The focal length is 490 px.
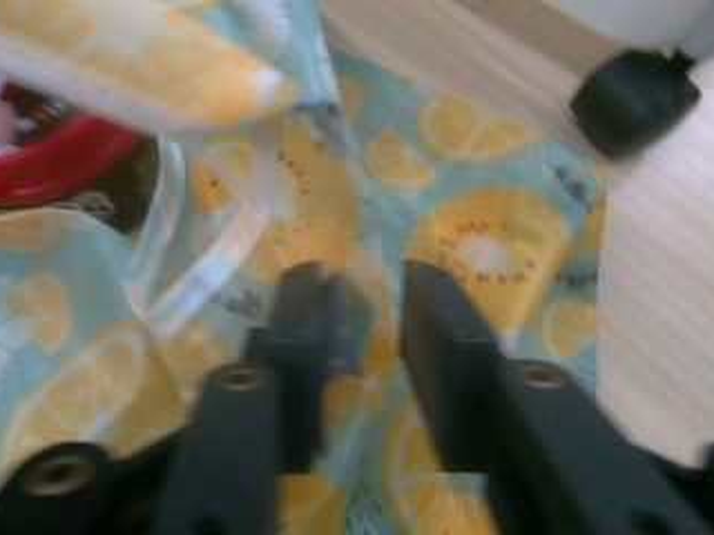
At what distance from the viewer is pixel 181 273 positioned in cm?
10.1

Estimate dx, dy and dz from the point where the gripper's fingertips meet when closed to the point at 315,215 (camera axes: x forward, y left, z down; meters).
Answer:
(0.000, 0.009, -0.021)

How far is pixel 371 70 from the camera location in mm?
204

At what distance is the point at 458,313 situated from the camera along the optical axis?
84mm

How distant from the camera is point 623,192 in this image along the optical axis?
0.199 m

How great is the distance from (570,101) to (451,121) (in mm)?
59

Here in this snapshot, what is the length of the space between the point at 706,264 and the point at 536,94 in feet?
0.309

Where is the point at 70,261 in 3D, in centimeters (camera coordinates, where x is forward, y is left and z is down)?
(10.4, 6.5, -0.1)

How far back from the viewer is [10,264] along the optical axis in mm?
106

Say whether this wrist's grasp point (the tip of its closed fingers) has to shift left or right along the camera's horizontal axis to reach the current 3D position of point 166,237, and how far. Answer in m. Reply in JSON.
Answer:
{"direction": "left", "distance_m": 0.042}

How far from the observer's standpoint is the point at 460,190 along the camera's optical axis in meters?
0.162

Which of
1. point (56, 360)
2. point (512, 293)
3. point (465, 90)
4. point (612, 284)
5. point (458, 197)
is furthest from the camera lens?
point (465, 90)

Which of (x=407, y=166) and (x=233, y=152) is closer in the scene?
(x=233, y=152)

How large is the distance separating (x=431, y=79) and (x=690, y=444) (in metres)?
0.167

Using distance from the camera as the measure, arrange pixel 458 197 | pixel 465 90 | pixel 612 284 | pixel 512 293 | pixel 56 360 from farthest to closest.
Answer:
pixel 465 90 > pixel 612 284 > pixel 458 197 > pixel 512 293 > pixel 56 360

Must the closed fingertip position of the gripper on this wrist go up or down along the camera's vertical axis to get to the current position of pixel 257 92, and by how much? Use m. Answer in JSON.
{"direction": "up", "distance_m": 0.043}

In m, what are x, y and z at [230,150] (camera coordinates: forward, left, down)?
(0.114, 0.030, -0.028)

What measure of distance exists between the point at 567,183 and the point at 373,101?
0.268ft

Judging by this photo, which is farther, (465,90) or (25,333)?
(465,90)

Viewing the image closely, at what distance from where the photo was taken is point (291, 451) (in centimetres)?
7.4

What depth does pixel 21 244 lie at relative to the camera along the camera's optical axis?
0.338 ft

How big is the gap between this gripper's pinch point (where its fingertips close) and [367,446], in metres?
0.036

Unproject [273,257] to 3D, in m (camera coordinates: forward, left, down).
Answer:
(0.105, 0.019, -0.002)

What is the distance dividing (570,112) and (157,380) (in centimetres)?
19.8

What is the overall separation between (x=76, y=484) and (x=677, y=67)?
216 mm

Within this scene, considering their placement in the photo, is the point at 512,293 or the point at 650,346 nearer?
the point at 512,293

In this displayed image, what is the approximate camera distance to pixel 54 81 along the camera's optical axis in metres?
0.080
